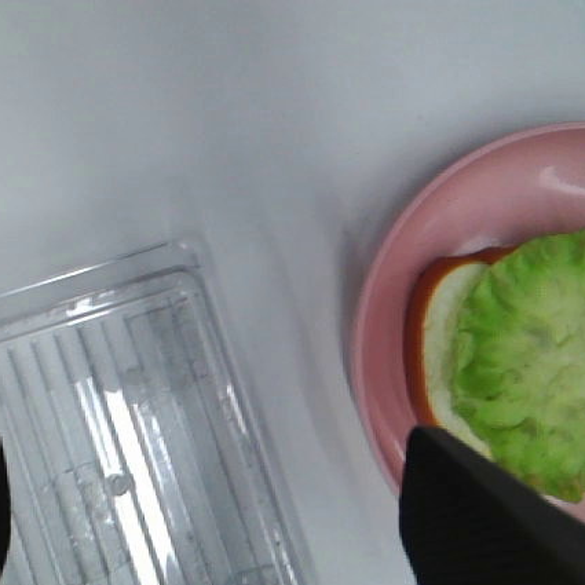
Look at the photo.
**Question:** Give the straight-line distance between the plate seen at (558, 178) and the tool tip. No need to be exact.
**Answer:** ~26 cm

